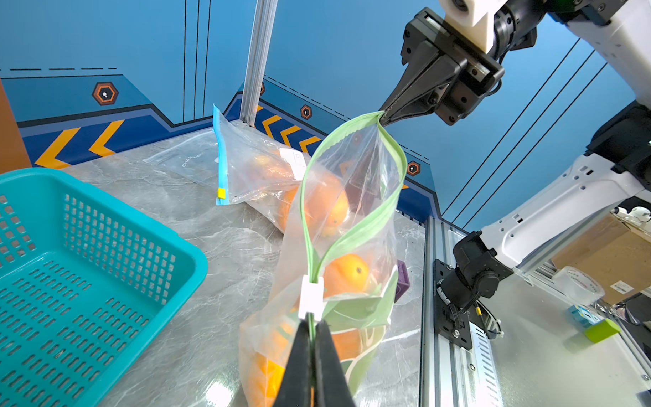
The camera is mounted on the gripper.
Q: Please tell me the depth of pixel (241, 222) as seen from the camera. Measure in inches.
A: About 19.1 inches
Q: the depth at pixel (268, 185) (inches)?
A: About 14.4 inches
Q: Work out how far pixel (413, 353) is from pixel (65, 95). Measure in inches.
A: About 28.9 inches
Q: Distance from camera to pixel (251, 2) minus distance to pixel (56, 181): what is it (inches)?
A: About 15.5 inches
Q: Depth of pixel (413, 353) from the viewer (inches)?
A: About 16.4 inches
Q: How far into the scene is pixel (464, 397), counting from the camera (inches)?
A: About 15.5 inches
